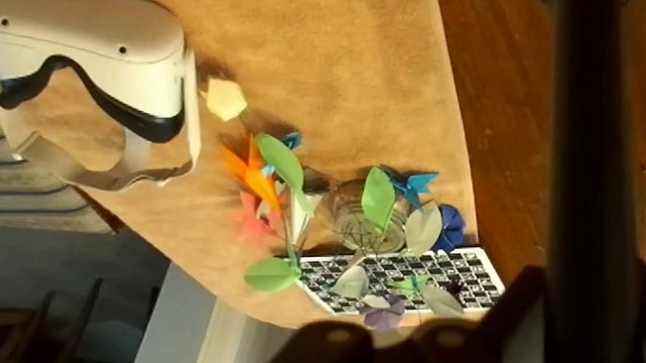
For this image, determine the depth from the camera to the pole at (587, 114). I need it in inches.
I'd estimate 5.7 inches.
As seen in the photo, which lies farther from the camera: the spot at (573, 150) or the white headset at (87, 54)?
The white headset at (87, 54) is farther.
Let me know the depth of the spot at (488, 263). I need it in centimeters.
About 88.4 centimeters from the camera.
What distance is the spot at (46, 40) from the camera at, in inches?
Maybe 25.2 inches.
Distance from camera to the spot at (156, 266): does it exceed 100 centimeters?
Yes.
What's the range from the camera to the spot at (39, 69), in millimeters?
Roughly 665 millimeters.
